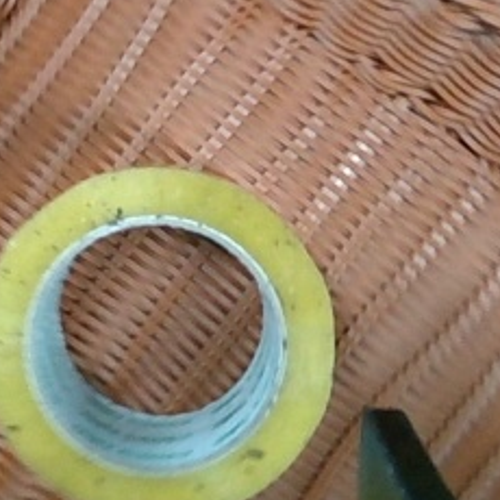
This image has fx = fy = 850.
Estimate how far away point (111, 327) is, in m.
0.319
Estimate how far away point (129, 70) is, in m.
0.318
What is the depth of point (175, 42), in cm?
31.8
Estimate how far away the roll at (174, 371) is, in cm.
26.7
